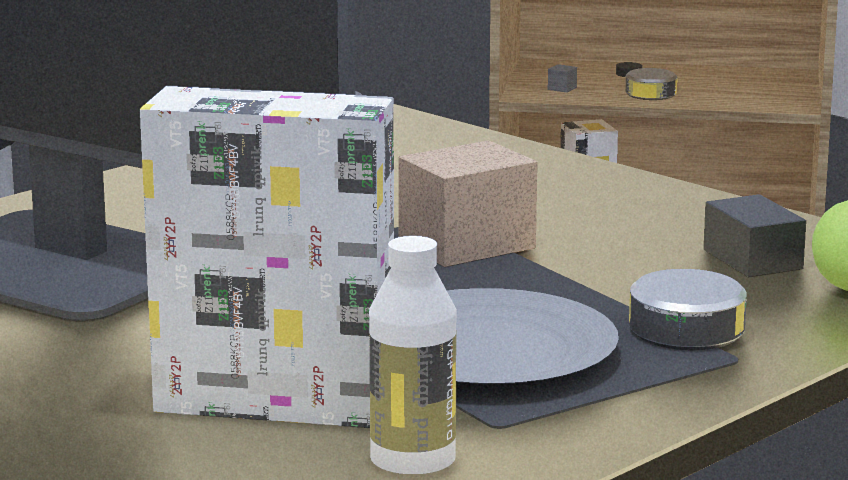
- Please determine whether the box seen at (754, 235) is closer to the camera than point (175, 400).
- Nope
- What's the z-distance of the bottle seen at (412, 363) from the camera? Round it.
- 1.3 metres
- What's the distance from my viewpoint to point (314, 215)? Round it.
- 1.4 metres
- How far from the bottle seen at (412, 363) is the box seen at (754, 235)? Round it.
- 0.5 metres
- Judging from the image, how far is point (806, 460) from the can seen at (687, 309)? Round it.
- 1.4 metres
